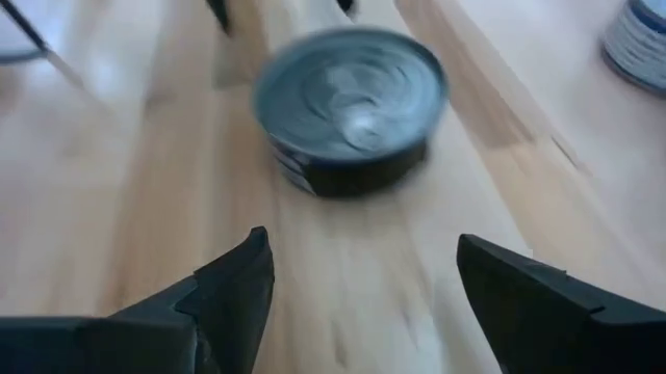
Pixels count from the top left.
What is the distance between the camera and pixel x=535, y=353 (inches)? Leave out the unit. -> 2.8
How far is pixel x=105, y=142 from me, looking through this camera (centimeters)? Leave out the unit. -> 18.8
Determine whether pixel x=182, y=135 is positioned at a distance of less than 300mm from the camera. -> yep
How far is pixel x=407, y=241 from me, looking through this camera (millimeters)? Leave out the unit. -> 138
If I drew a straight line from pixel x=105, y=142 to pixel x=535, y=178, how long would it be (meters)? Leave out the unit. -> 0.223
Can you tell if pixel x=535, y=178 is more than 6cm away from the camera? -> yep
